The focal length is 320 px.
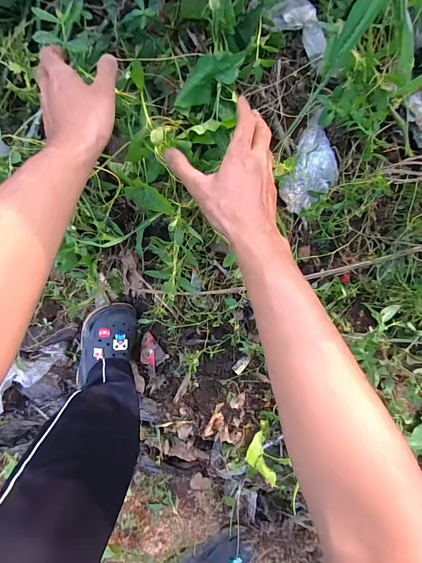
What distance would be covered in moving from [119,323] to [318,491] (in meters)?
0.610

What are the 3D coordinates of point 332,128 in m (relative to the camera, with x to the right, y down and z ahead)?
(0.218, -0.273, 0.572)

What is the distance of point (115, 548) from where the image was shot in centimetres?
93.7

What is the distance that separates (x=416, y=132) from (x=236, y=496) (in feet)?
3.245

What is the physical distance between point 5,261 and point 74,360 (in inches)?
27.59

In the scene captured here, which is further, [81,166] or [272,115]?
[272,115]

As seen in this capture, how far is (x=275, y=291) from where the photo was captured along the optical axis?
0.274 metres

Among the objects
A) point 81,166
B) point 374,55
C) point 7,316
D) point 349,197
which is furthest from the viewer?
point 349,197

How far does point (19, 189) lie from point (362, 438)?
0.299m

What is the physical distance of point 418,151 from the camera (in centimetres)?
58.9

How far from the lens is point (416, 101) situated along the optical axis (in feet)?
1.895

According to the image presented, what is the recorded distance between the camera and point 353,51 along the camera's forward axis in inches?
18.21

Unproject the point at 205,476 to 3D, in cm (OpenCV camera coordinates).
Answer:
(-1.6, 56.8, 92.3)

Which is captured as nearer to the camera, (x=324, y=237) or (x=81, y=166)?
(x=81, y=166)

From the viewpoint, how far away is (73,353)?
830mm

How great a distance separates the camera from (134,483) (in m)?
0.925

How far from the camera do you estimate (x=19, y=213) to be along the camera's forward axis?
228mm

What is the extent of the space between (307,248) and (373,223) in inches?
6.13

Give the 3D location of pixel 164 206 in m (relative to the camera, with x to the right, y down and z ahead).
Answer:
(-0.070, -0.112, 0.479)

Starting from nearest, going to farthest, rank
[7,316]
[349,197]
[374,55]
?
[7,316] → [374,55] → [349,197]

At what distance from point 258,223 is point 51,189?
7.21 inches

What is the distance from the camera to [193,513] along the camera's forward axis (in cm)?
93.5

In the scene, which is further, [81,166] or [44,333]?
[44,333]
